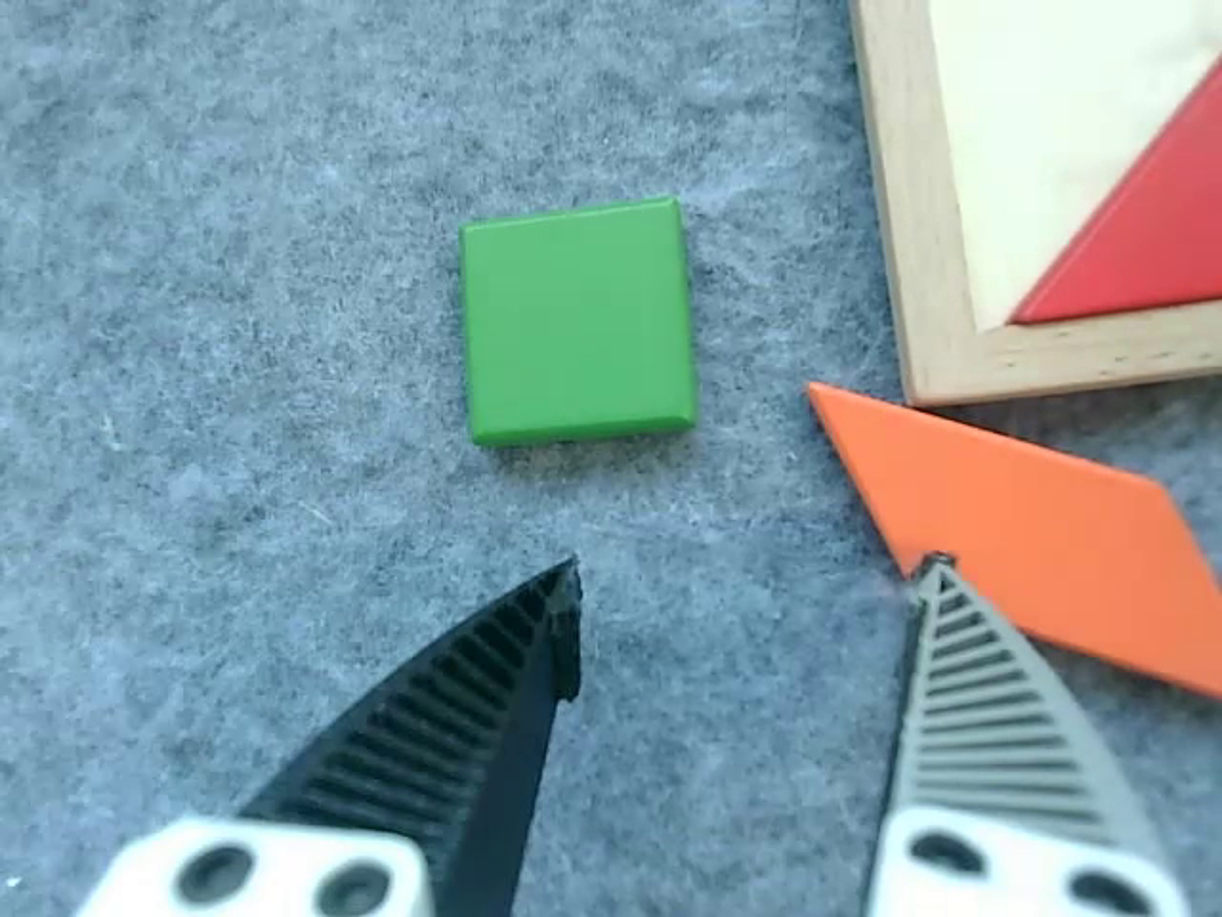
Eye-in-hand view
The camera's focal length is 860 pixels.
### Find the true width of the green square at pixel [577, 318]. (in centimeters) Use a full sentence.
To grasp the green square at pixel [577, 318], the gripper must open about 3.4 cm.

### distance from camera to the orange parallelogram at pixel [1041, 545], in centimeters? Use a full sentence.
The range from the camera to the orange parallelogram at pixel [1041, 545] is 11.7 cm.

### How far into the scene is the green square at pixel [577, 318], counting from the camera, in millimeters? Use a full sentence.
The green square at pixel [577, 318] sits 129 mm from the camera.

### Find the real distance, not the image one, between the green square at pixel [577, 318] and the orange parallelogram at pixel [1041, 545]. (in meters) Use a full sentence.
The actual distance between the green square at pixel [577, 318] and the orange parallelogram at pixel [1041, 545] is close to 0.072 m.

